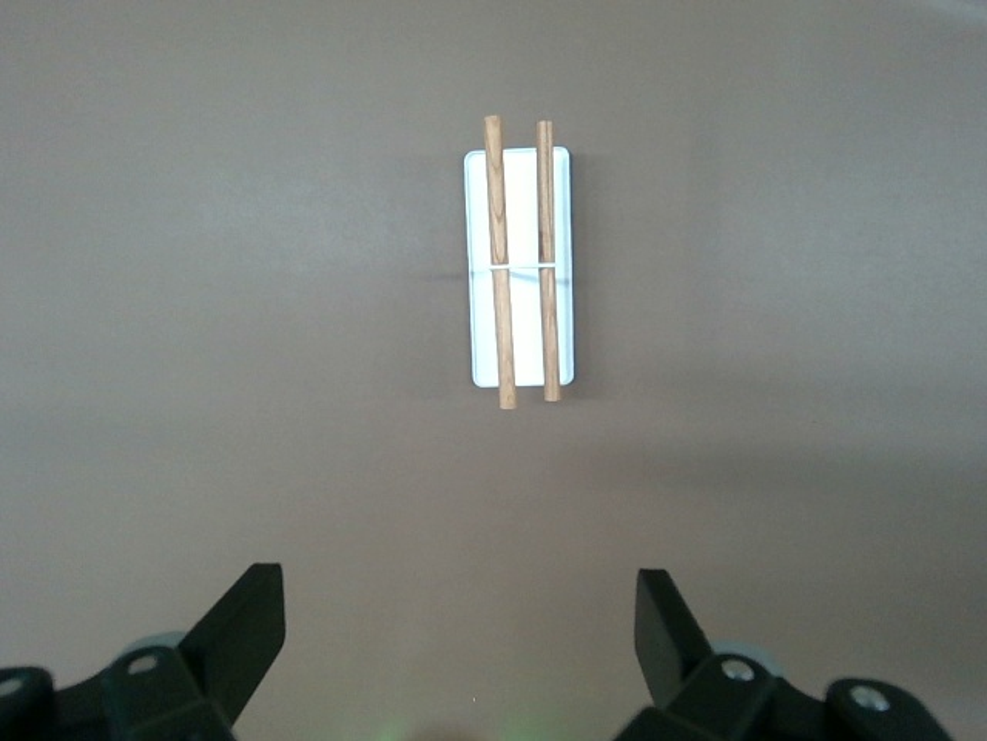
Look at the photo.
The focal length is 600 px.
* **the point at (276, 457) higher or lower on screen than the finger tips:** Higher.
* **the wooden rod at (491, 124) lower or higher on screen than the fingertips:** Higher.
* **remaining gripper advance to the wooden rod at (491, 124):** 33.9 cm.
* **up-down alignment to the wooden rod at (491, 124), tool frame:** 23.7 cm up.
